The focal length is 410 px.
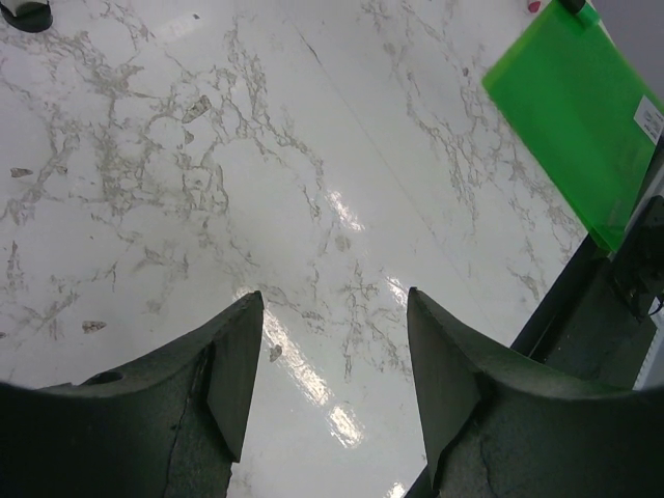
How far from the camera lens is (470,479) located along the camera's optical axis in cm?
8.0

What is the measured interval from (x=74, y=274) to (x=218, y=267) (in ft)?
0.252

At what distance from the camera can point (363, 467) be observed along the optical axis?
27.3cm

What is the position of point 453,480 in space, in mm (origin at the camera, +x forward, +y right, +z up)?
(90, 26, -52)

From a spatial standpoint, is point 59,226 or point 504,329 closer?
point 59,226

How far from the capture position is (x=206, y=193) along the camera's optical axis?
10.22 inches

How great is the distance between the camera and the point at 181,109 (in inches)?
10.35

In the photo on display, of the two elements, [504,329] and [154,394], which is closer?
[154,394]

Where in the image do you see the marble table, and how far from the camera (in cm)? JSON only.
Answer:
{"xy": [332, 312], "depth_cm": 28.5}

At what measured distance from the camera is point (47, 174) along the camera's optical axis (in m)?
0.219

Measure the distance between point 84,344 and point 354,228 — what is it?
18.7cm

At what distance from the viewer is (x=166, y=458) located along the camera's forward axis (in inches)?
2.63

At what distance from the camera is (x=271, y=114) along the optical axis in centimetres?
29.4

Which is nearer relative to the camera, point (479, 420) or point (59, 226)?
point (479, 420)

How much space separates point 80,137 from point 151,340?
0.124m

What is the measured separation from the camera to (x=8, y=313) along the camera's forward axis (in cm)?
19.9

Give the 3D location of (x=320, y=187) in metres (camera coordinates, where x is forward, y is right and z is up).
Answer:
(0.301, -0.013, 0.047)

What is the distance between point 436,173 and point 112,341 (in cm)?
28.0
